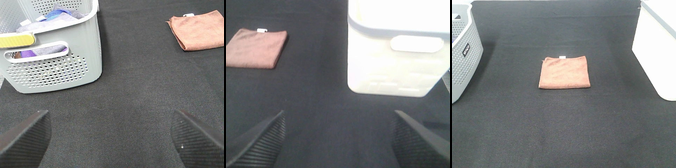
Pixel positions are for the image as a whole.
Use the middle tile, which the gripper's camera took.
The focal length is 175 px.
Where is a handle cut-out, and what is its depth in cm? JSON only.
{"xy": [416, 43], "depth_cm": 32.0}
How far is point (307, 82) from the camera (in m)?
0.493
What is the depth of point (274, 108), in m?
0.433
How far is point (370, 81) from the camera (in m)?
0.423
